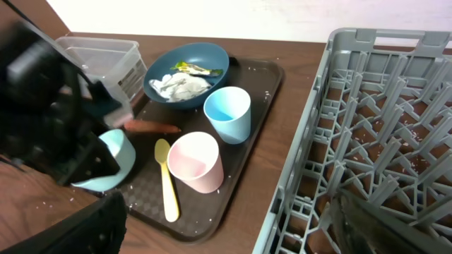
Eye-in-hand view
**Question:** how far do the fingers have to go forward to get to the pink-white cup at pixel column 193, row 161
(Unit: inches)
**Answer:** 9.4 inches in the pointing direction.

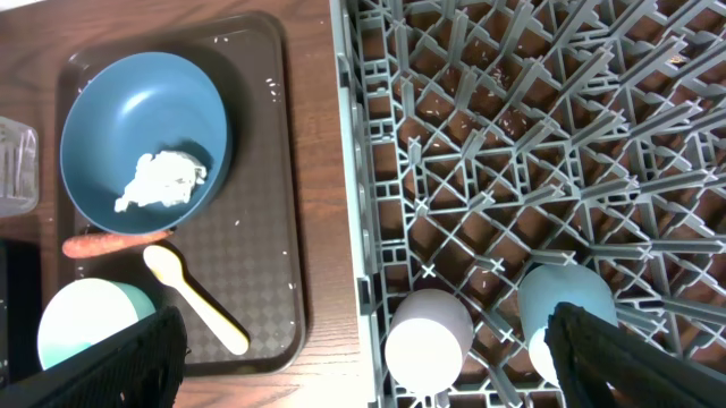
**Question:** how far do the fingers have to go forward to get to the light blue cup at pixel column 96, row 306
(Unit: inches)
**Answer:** 9.9 inches in the pointing direction.

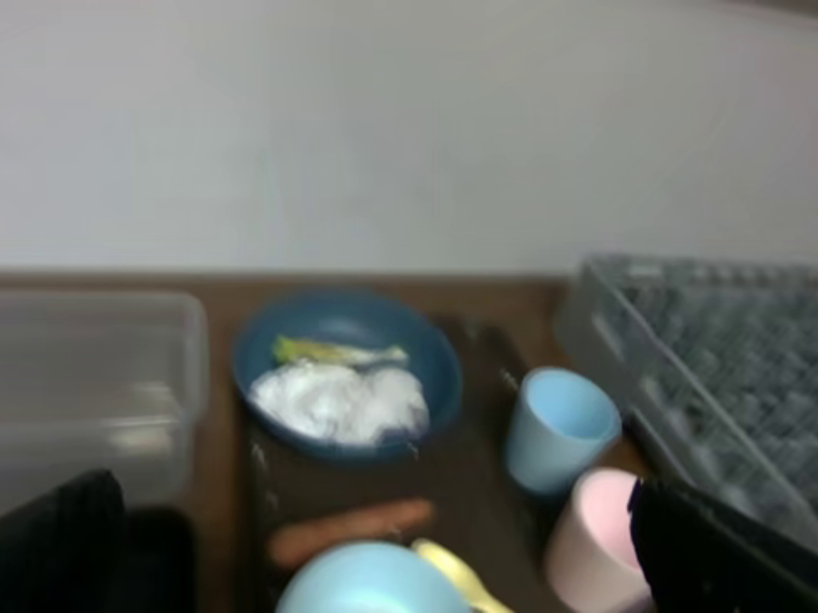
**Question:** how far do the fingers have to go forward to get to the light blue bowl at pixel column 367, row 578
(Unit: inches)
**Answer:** 6.4 inches in the pointing direction.

